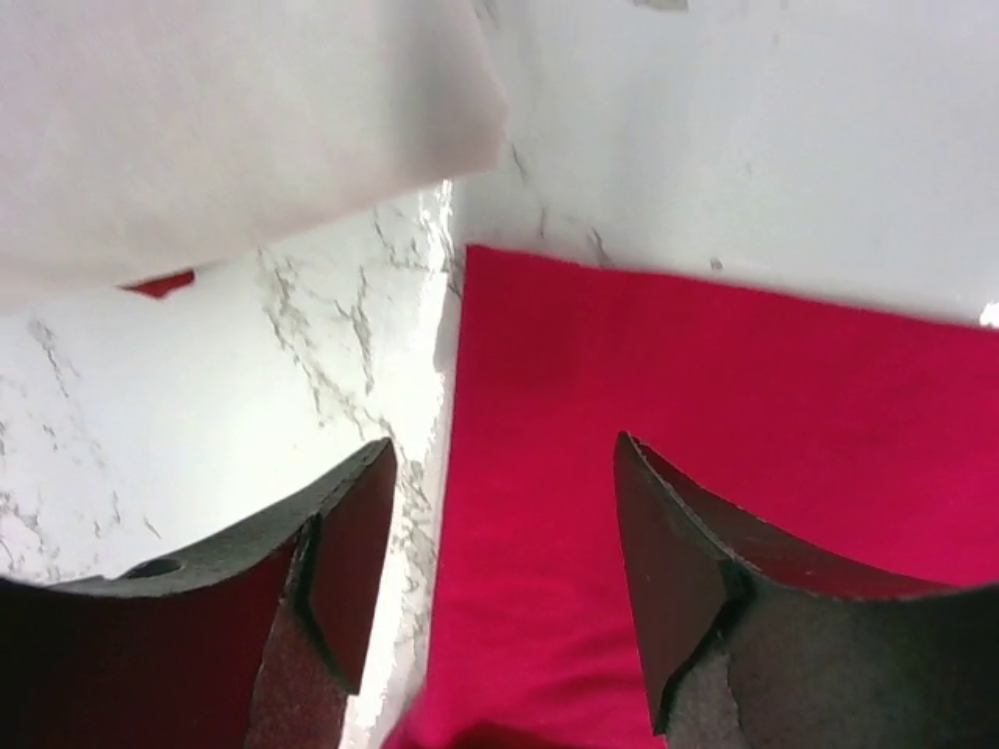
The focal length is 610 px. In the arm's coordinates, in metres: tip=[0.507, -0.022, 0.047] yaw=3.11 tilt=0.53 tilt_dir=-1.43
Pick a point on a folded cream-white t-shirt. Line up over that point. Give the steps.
Folded cream-white t-shirt: pixel (236, 110)
Spot straight below the gripper: (513, 403)
Error right in the image ≈ -0.045 m
Error up in the image ≈ 0.078 m
Image right, in the arm's axes = (cos(yaw), sin(yaw)) = (cos(3.11), sin(3.11)) = (-1.000, 0.032)
Image up, in the arm's axes = (-sin(yaw), cos(yaw)) = (-0.032, -1.000)
Move = error right · image right + error up · image up = -0.045 · (-1.000, 0.032) + 0.078 · (-0.032, -1.000) = (0.043, -0.079) m
Target = tip + move = (0.507, -0.022) + (0.043, -0.079) = (0.550, -0.101) m
Length of the move = √(0.043² + (-0.079)²) = 0.090 m
Lined up before moving (within 0.02 m)? 0.090 ≥ 0.02, so no
